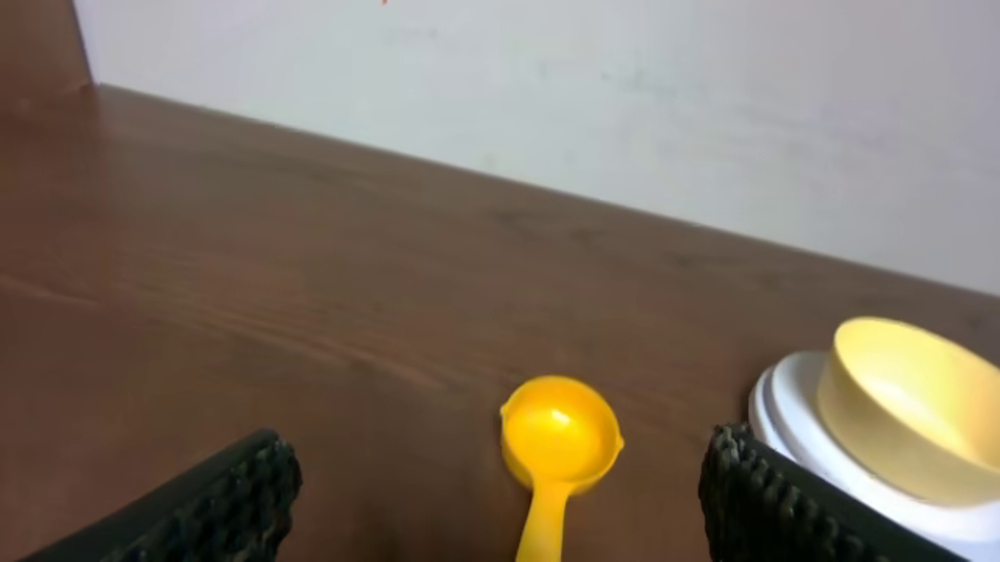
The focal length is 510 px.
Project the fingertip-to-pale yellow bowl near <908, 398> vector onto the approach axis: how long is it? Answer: about 19.3cm
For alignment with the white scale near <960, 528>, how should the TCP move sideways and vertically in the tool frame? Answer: right 24.7cm and down 16.7cm
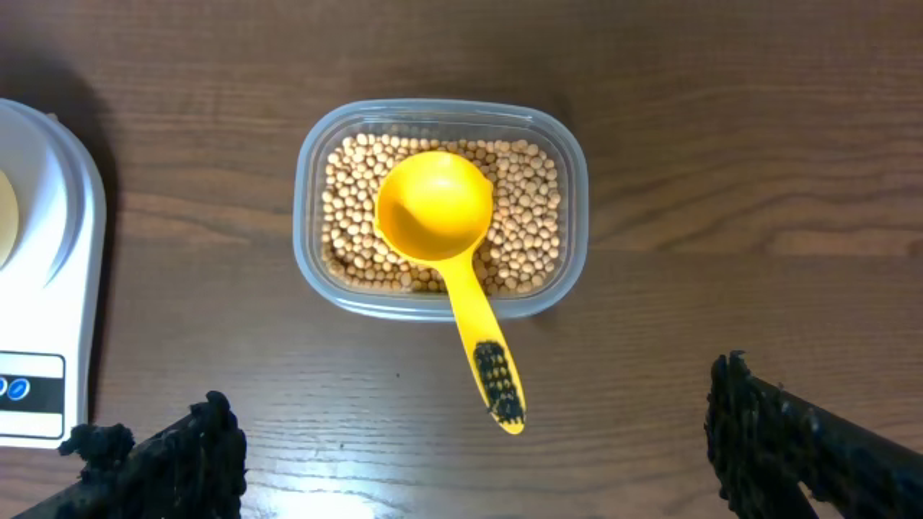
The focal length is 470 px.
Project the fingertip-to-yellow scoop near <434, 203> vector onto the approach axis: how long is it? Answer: about 18.5cm
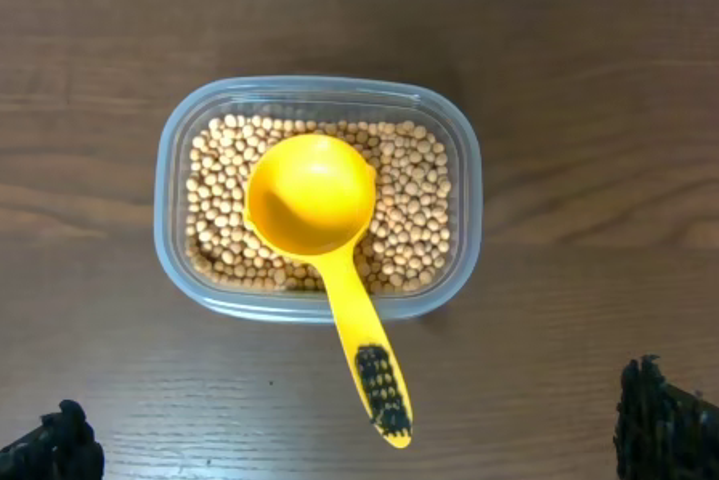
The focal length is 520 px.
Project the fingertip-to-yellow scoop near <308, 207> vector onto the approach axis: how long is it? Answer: about 18.2cm
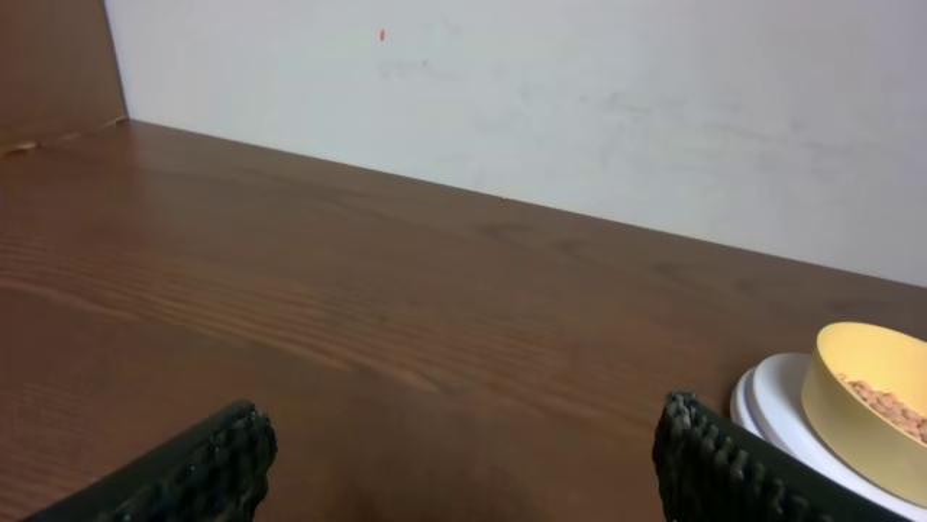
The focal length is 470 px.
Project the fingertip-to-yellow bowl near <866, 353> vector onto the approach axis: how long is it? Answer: about 19.3cm
